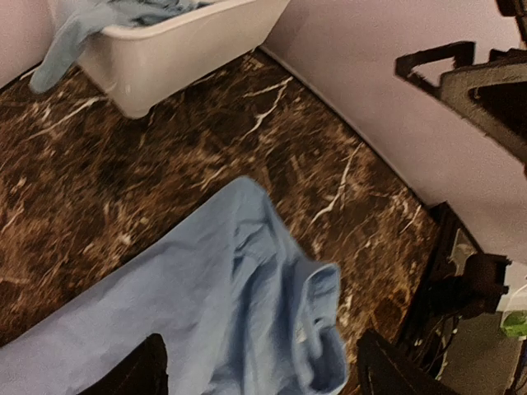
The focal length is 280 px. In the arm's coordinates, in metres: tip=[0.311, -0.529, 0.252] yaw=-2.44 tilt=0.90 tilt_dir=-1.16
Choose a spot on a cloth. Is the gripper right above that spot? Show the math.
Cloth: at (240, 306)
Going straight down, the gripper lands at: (197, 329)
Offset right in the image ≈ 0.048 m
Offset up in the image ≈ 0.026 m
Image right, in the arm's axes = (cos(yaw), sin(yaw)) = (cos(-2.44), sin(-2.44)) = (-0.764, -0.645)
Image up, in the arm's axes = (-sin(yaw), cos(yaw)) = (0.645, -0.764)
Move = offset right · image right + offset up · image up = 0.048 · (-0.764, -0.645) + 0.026 · (0.645, -0.764) = (-0.020, -0.051) m
Target = tip + move = (0.311, -0.529) + (-0.020, -0.051) = (0.291, -0.580) m
Distance to move = √((-0.020)² + (-0.051)²) = 0.055 m
Lined up (within 0.02 m)? 0.055 ≥ 0.02, so no
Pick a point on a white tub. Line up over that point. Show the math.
White tub: at (140, 65)
Going straight down, the gripper lands at: (197, 329)
Offset right in the image ≈ -0.093 m
Offset up in the image ≈ 0.241 m
Image right, in the arm's axes = (cos(yaw), sin(yaw)) = (cos(-2.44), sin(-2.44)) = (-0.764, -0.645)
Image up, in the arm's axes = (-sin(yaw), cos(yaw)) = (0.645, -0.764)
Move = offset right · image right + offset up · image up = -0.093 · (-0.764, -0.645) + 0.241 · (0.645, -0.764) = (0.226, -0.124) m
Target = tip + move = (0.311, -0.529) + (0.226, -0.124) = (0.537, -0.653) m
Distance to move = √(0.226² + (-0.124)²) = 0.258 m
Lined up to begin with (within 0.02 m)? 0.258 ≥ 0.02, so no
